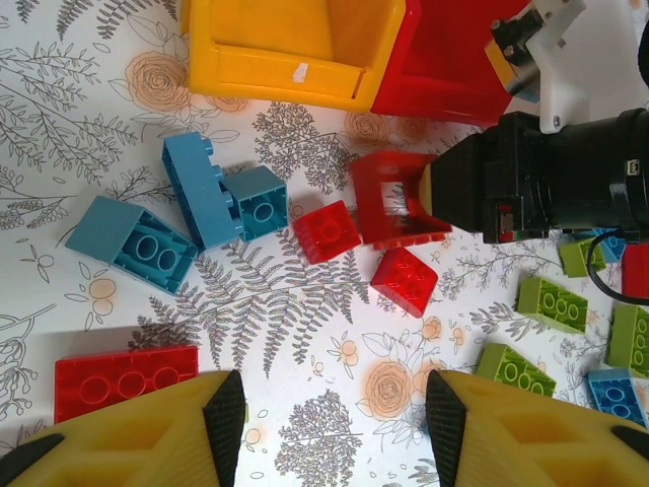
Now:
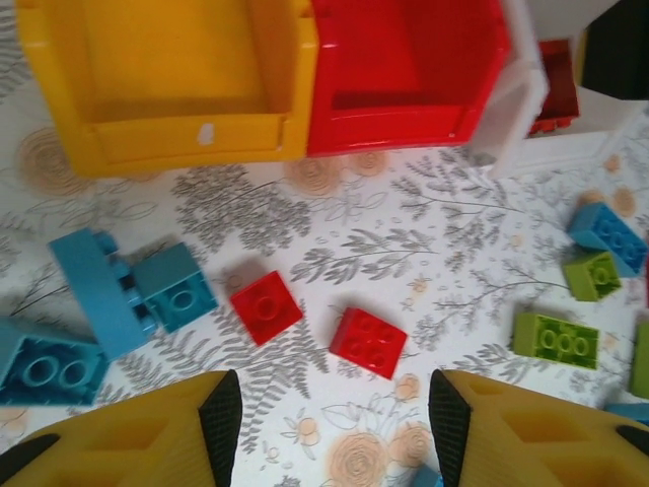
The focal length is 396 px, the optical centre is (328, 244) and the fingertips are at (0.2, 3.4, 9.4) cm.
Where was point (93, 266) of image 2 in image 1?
[199, 165]
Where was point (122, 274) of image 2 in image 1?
[219, 178]
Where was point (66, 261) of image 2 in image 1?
[176, 157]
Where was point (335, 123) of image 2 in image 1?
[400, 85]
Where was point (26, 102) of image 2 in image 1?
[139, 28]
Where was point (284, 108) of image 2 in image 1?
[363, 63]
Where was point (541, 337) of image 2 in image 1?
[543, 298]
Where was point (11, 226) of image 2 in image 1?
[117, 129]
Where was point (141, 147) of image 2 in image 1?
[248, 73]
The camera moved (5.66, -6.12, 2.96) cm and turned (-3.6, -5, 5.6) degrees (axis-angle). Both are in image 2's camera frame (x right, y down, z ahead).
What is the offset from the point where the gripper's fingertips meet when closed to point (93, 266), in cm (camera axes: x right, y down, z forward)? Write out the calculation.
Match in image 1: (199, 165)
Lens distortion: small
With the camera's turn undone = (199, 165) rotated by (3.6, 5, -5.6) degrees = (227, 152)
Disparity in x = 227 − 93 = 134 px
Pixels from centre = 227 − 328 = -101 px
Depth = (focal length × move right − pixels from centre × move ahead) / disparity = (396 × 5.66 − (-101) × 2.96) / 134 = (2241.36 − (-298.96)) / 134 = 2540.32 / 134 = 19.0 cm
Right of the camera = (x − centre x) × depth / focal length = (93 − 328) × 19.0 / 396 = -11.3 cm
Down from the camera = (y − centre y) × depth / focal length = (266 − 244) × 19.0 / 396 = 1.1 cm
From the fingertips = (right, down, depth) − fingertips = (-11.3, 1.1, 19.0) − (0.2, 3.4, 9.4) = (-11.5, -2.3, 9.6) cm
Would closing now pinch that exact spot? no
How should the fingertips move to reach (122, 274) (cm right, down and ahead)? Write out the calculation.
Match in image 1: (219, 178)
Lens distortion: small
With the camera's turn undone = (219, 178) rotated by (3.6, 5, -5.6) degrees = (247, 163)
Disparity in x = 247 − 122 = 125 px
Pixels from centre = 247 − 328 = -81 px
Depth = (focal length × move right − pixels from centre × move ahead) / disparity = (396 × 5.66 − (-81) × 2.96) / 125 = (2241.36 − (-239.76)) / 125 = 2481.12 / 125 = 19.8 cm
Right of the camera = (x − centre x) × depth / focal length = (122 − 328) × 19.8 / 396 = -10.3 cm
Down from the camera = (y − centre y) × depth / focal length = (274 − 244) × 19.8 / 396 = 1.5 cm
From the fingertips = (right, down, depth) − fingertips = (-10.3, 1.5, 19.8) − (0.2, 3.4, 9.4) = (-10.5, -1.9, 10.4) cm
Would closing now pinch that exact spot? no
